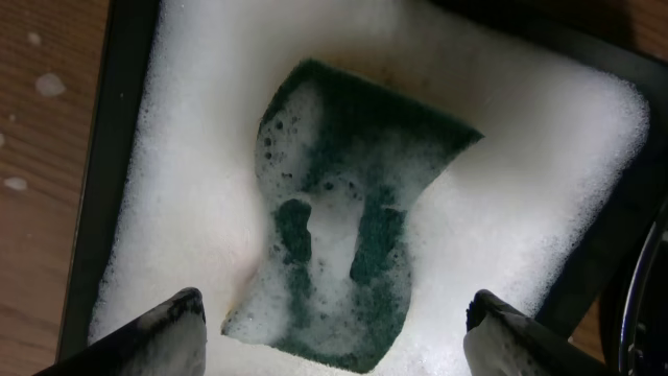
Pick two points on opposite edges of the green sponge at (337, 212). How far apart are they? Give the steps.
Real span ≈ 10.8 cm
Endpoints: (280, 349), (388, 91)
Span in pixels = √((388 − 280)² + (349 − 91)²) = 280 px
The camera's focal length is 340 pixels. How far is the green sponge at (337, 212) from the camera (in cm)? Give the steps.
Distance from the camera = focal length × real span / span in pixels = 340 × 10.8 / 280 = 13.1 cm
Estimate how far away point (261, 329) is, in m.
0.135
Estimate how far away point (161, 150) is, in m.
0.143
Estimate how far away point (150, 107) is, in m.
0.138
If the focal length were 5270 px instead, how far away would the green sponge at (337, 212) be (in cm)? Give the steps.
Distance from the camera = focal length × real span / span in pixels = 5270 × 10.8 / 280 = 203.3 cm
